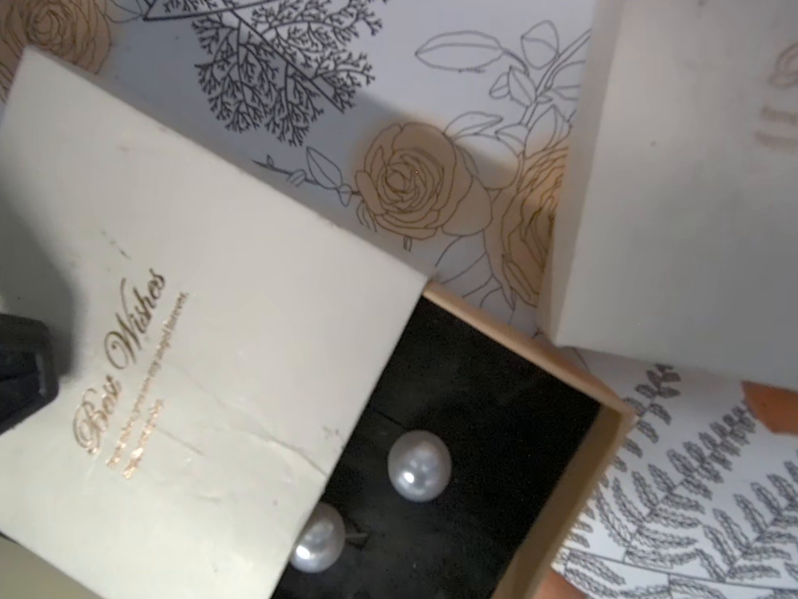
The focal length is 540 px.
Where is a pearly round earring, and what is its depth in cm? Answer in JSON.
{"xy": [417, 455], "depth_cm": 11.8}
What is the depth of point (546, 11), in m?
0.127
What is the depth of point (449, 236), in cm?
13.6
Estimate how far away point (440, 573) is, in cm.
12.3
